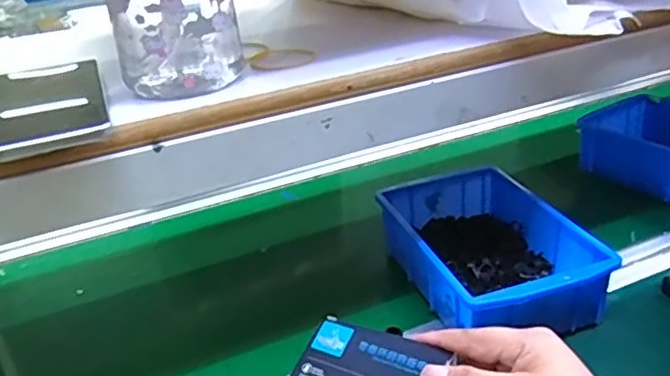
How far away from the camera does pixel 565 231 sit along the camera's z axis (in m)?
0.542

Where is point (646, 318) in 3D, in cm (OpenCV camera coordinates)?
(26.1, 10.9, 52.2)

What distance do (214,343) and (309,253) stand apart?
0.190 m

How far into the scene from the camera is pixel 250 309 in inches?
36.25

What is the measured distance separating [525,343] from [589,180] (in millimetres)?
457

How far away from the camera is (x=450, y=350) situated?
0.391 meters

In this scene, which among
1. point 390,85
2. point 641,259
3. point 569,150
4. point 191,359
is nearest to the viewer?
point 390,85

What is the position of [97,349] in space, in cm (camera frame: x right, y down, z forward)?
(-31.9, 21.7, 83.7)

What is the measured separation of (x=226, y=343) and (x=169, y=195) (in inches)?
22.73

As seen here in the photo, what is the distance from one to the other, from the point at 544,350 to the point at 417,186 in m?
0.297

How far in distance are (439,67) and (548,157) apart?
0.422 m

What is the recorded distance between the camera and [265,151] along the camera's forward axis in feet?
1.318

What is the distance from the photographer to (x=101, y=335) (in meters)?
0.840

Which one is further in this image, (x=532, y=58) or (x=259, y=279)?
(x=259, y=279)

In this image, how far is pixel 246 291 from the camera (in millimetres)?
915

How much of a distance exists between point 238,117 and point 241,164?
0.030m

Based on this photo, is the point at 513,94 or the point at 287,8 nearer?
the point at 513,94

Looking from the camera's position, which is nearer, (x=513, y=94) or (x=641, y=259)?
(x=513, y=94)

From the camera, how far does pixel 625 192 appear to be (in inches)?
28.33

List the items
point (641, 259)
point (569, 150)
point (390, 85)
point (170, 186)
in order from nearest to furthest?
point (170, 186)
point (390, 85)
point (641, 259)
point (569, 150)

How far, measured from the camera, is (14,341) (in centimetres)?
78.3

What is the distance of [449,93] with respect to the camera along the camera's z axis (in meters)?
0.449

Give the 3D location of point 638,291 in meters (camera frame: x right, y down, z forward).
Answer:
(0.270, 0.092, 0.553)
